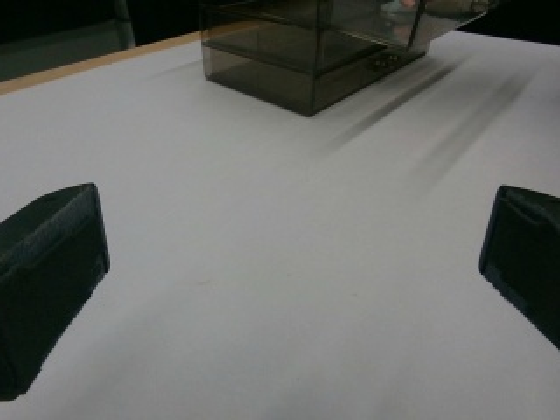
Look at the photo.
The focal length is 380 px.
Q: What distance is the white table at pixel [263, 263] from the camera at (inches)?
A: 7.5
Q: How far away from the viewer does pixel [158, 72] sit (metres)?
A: 0.405
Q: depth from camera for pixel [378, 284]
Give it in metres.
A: 0.181
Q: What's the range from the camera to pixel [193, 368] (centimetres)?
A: 14.5
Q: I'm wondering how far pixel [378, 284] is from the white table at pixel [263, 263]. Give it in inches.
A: 2.2
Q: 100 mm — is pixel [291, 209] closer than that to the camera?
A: no
